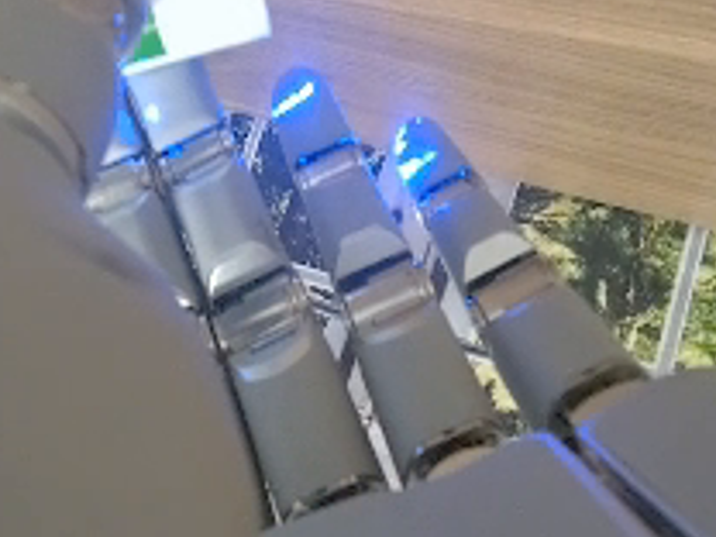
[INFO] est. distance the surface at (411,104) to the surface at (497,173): 79 mm.
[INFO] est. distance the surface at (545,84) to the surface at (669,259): 145 mm.
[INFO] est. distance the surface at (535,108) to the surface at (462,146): 81 mm.
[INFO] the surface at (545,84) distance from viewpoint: 403 mm.
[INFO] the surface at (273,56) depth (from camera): 499 mm.
